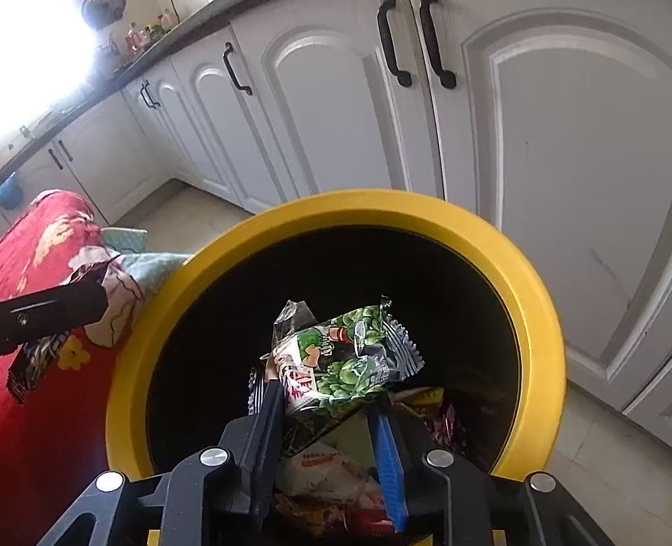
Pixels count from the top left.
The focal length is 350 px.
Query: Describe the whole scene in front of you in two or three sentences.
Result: My gripper is holding a crumpled, mostly green wrapper over an open round container with a yellow rim, which has more wrappers inside. Pale cupboards with dark handles run along a dark countertop behind it, and a red floral fabric is on the left. Bright light comes in at the upper left.
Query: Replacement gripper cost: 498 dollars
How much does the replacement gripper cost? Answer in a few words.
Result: 498 dollars
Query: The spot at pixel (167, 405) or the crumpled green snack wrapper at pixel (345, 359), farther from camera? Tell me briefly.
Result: The spot at pixel (167, 405), by depth.
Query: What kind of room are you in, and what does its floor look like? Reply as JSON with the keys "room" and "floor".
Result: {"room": "kitchen", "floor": "light beige tiles"}
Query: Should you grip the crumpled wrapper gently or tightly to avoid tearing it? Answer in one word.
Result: Gently
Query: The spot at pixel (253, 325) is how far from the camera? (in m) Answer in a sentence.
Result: The depth is 0.296 m.
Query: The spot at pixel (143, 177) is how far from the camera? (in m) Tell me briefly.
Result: About 1.567 m.
